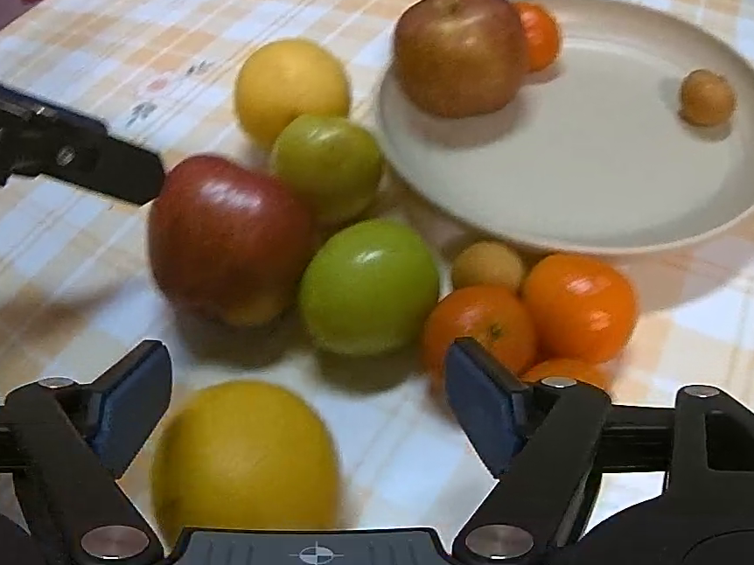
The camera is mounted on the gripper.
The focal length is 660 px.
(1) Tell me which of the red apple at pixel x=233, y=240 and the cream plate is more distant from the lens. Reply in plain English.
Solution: Of the red apple at pixel x=233, y=240 and the cream plate, the more distant from the viewpoint is the cream plate.
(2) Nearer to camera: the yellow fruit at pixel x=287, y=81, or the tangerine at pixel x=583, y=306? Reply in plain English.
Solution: Between the yellow fruit at pixel x=287, y=81 and the tangerine at pixel x=583, y=306, the lens is nearest to the tangerine.
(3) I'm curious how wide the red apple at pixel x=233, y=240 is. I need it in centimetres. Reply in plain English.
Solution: A gripper closing on the red apple at pixel x=233, y=240 needs an opening of about 6.0 cm.
